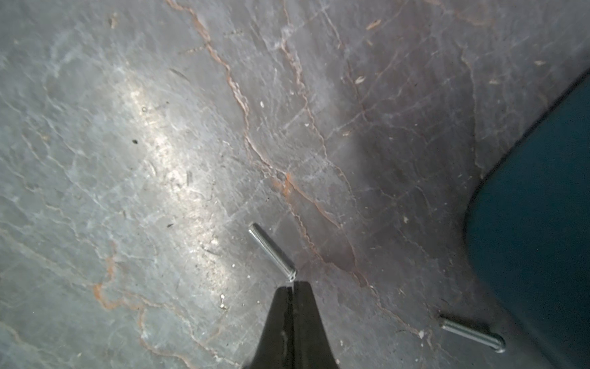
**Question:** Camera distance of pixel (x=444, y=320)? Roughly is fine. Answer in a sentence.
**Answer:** Relative to the camera, pixel (x=444, y=320) sits at a depth of 14 centimeters.

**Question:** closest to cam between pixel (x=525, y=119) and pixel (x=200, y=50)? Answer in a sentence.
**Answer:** Between pixel (x=525, y=119) and pixel (x=200, y=50), the lens is nearest to pixel (x=200, y=50).

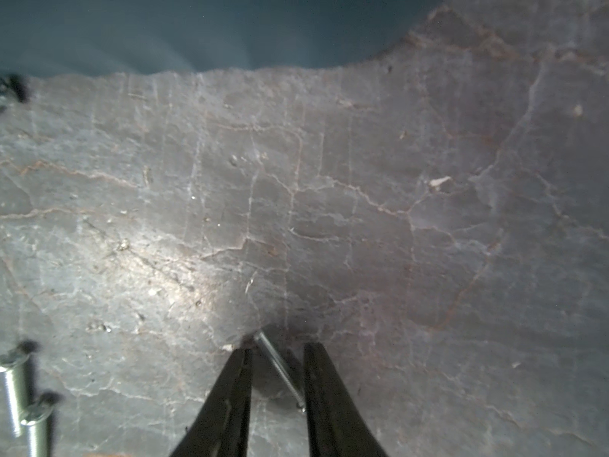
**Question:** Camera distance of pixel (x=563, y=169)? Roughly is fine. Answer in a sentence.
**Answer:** Relative to the camera, pixel (x=563, y=169) sits at a depth of 10 centimeters.

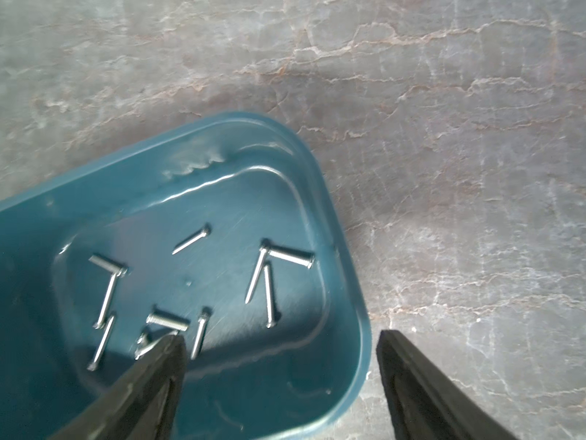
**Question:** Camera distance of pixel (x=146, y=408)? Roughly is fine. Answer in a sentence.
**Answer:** Relative to the camera, pixel (x=146, y=408) sits at a depth of 7 centimeters.

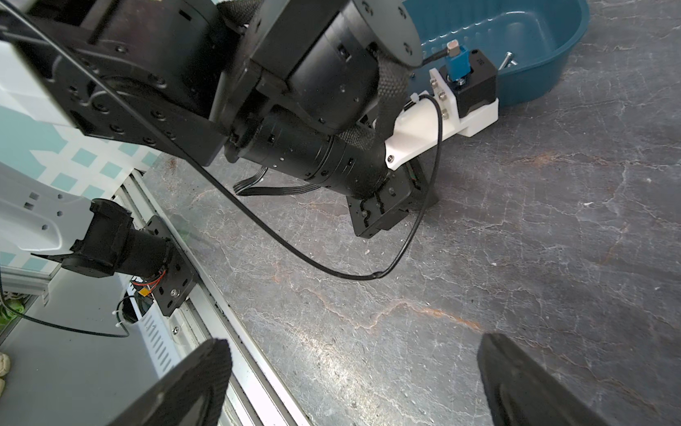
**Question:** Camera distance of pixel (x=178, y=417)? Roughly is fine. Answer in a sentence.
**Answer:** Relative to the camera, pixel (x=178, y=417) sits at a depth of 8 centimeters.

